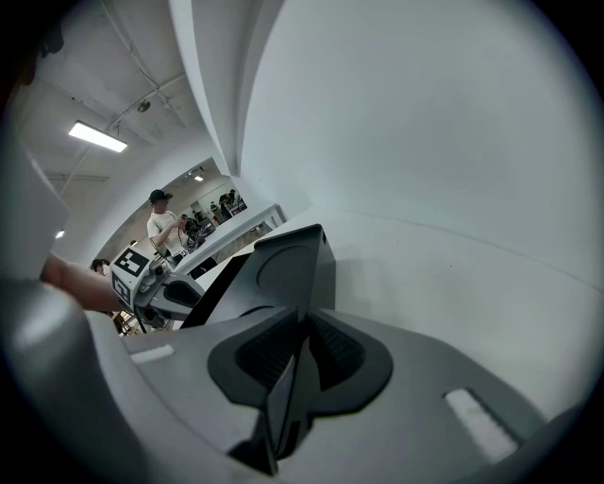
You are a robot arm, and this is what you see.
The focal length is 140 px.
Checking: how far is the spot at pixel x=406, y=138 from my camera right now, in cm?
Approximately 15.9 centimetres.
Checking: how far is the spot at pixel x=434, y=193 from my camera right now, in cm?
Approximately 16.7 centimetres.
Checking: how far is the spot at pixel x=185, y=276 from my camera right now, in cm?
Approximately 24.3 centimetres.
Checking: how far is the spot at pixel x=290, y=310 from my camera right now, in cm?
Approximately 10.1 centimetres.
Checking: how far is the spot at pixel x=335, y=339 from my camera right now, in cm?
Approximately 7.5 centimetres.
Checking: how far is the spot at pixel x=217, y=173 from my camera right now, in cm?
Approximately 381.9 centimetres.
